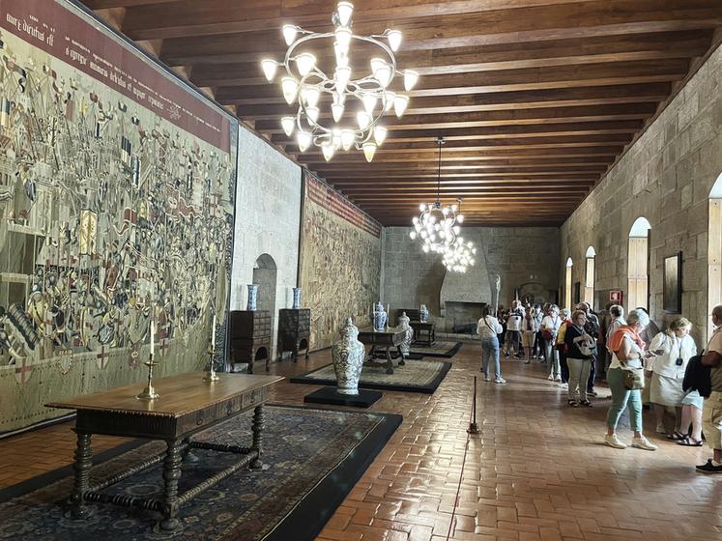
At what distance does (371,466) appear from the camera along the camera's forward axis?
13.4 feet

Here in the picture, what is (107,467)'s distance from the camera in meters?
3.79

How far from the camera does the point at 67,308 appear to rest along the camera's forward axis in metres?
4.94

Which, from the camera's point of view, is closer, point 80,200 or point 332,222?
point 80,200

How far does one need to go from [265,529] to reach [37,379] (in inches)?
119

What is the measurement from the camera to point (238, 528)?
2.84 meters

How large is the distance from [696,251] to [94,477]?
614cm

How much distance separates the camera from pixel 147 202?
6.06 meters

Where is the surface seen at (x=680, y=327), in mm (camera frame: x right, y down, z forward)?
(3116, 560, 5051)

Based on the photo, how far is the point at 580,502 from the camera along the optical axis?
11.3 feet

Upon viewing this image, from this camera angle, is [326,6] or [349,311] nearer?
[326,6]

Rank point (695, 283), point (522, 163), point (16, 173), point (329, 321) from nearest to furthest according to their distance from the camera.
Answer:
point (16, 173)
point (695, 283)
point (522, 163)
point (329, 321)

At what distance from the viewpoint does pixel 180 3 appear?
5520 mm

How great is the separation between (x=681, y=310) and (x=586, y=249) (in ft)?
23.4

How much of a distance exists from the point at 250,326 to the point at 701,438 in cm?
600

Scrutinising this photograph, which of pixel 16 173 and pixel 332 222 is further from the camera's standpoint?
pixel 332 222

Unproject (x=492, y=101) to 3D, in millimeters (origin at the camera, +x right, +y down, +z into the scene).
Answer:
(1867, -2395, 7363)

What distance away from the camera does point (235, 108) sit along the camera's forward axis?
809 cm

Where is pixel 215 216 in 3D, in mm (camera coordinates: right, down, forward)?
(-2106, -774, 7480)

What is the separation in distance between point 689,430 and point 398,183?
856 cm

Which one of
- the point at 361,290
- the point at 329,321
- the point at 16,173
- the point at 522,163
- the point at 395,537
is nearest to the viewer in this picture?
the point at 395,537

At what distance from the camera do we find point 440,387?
7.82 meters

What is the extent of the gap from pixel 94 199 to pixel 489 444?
458 centimetres
